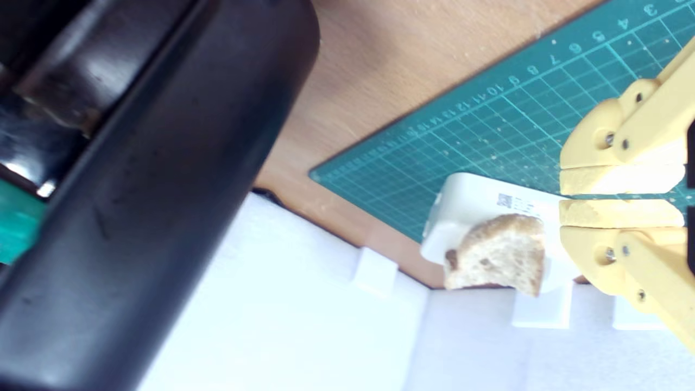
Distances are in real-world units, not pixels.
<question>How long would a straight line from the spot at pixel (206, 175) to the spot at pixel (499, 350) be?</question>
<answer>About 0.521 metres.</answer>
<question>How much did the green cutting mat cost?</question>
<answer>Can't tell from the photo.</answer>
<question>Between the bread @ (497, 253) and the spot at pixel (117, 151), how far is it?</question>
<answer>About 0.297 metres.</answer>
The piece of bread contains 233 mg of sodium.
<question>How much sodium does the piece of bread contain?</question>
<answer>The piece of bread contains 233 mg of sodium.</answer>
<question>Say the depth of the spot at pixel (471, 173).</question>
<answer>About 0.388 metres.</answer>
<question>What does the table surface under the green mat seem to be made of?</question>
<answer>It seems to be made of wood or a wood-look material.</answer>
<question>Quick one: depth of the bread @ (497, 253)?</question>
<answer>About 0.340 metres.</answer>
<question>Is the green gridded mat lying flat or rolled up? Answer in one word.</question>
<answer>Flat</answer>
